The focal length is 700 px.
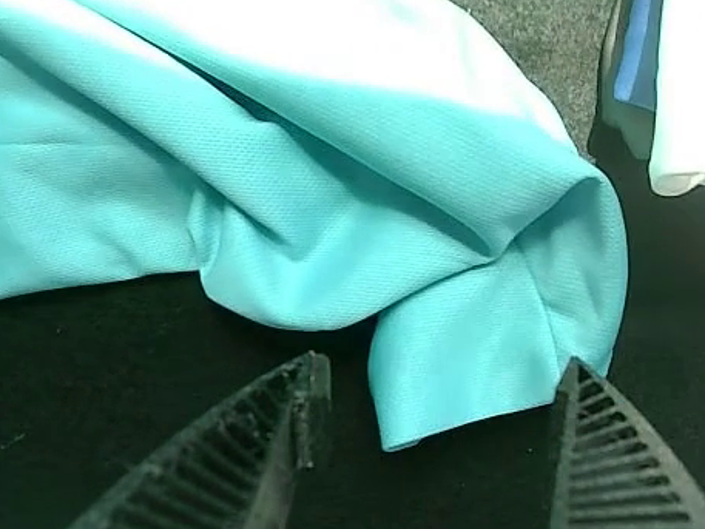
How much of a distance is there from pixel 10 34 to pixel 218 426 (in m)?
0.16

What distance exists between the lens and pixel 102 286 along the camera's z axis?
9.83 inches

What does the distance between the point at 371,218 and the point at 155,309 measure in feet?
0.28

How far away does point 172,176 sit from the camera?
0.23 m

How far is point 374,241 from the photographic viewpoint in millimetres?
223

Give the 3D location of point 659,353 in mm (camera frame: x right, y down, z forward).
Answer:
(112, 33, 258)

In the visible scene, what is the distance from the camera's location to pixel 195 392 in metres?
0.25

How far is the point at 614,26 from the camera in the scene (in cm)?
24.6

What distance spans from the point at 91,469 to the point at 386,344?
118mm

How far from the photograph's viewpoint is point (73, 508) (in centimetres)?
25.3

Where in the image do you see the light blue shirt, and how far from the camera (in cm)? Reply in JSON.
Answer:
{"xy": [261, 154], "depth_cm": 21.8}

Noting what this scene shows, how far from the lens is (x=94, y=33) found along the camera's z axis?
20.9cm

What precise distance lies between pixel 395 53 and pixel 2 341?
6.69 inches

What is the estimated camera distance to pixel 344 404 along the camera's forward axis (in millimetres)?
253

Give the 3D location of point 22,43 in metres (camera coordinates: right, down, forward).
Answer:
(-0.098, -0.066, 0.209)
